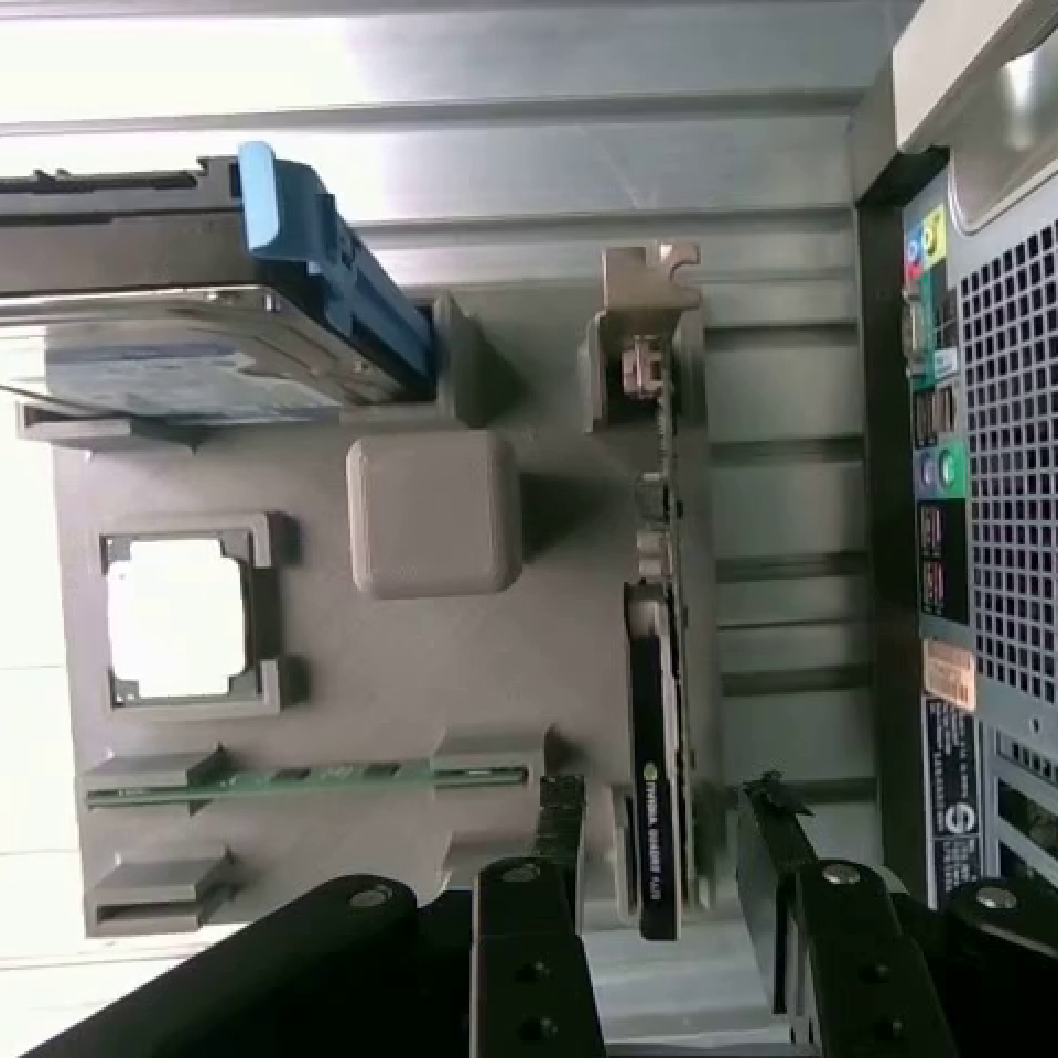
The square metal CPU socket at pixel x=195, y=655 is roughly 4.8 centimeters across.
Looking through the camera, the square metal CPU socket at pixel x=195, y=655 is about 27.2 centimeters away.
